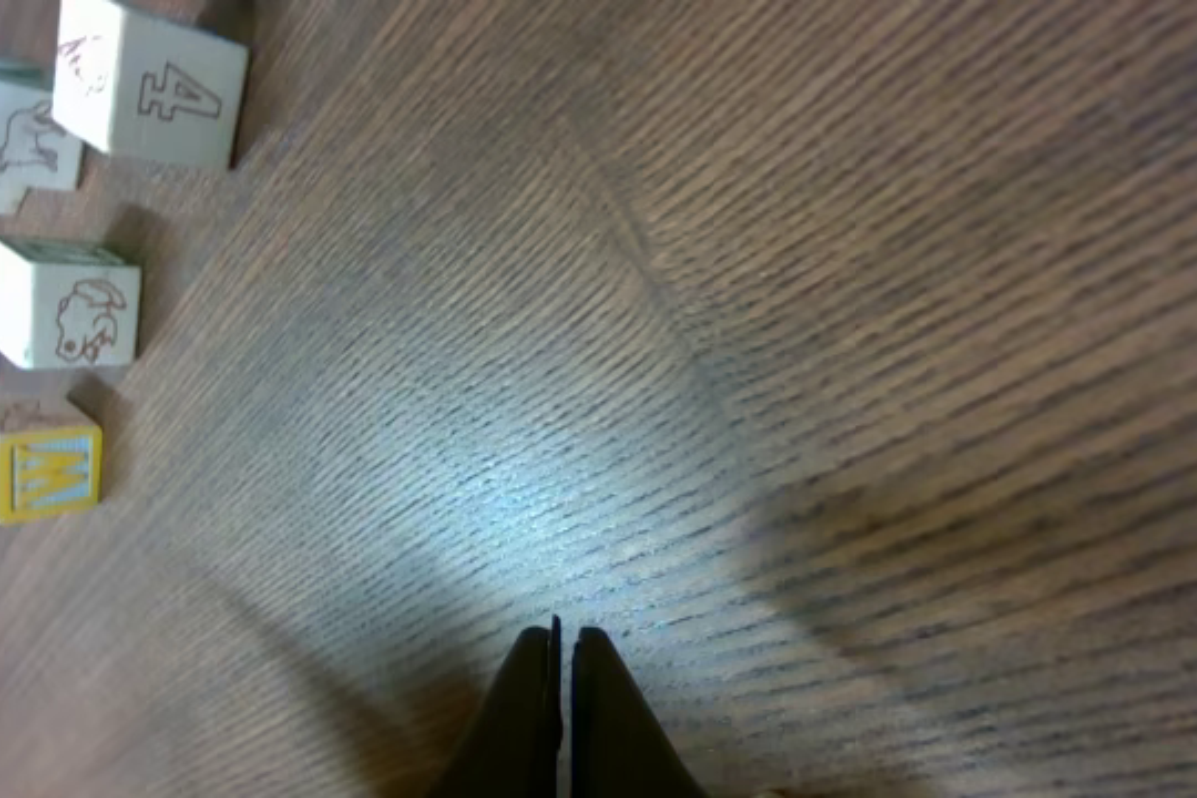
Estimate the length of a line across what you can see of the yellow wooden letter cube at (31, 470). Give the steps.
Physical size: about 3.9 cm
Endpoints: (31, 400), (31, 519)
Size in pixels = 519 - 400 = 119 px
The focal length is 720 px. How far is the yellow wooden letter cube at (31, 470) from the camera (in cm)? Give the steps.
Distance = focal length * physical size / size in pixels = 720 * 3.9 / 119 = 23.6 cm
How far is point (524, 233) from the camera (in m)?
0.130
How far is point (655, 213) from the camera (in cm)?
11.5
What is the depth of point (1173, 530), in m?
0.081
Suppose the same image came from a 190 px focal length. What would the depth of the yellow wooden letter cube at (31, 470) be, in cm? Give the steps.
Distance = focal length * physical size / size in pixels = 190 * 3.9 / 119 = 6.2 cm
